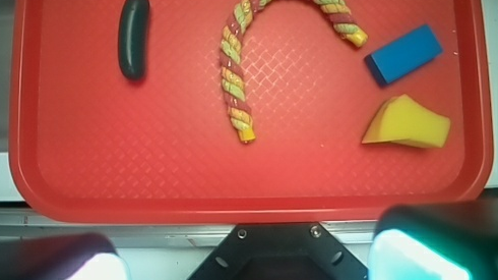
What's the grasp width for the green sponge?
(A) 20 mm
(B) 39 mm
(C) 75 mm
Answer: (B) 39 mm
What depth does the camera see the red plastic tray at?
(A) 284 mm
(B) 937 mm
(C) 516 mm
Answer: (A) 284 mm
How wide is the blue rectangular block, so I know how far to open the claw?
(A) 31 mm
(B) 16 mm
Answer: (A) 31 mm
What depth would a depth sensor at the camera report for the blue rectangular block?
(A) 159 mm
(B) 285 mm
Answer: (B) 285 mm
Guess how far the green sponge is from the lens.
(A) 142 mm
(B) 270 mm
Answer: (B) 270 mm
What length does the green sponge have?
(A) 231 mm
(B) 151 mm
(C) 98 mm
(D) 64 mm
Answer: (D) 64 mm
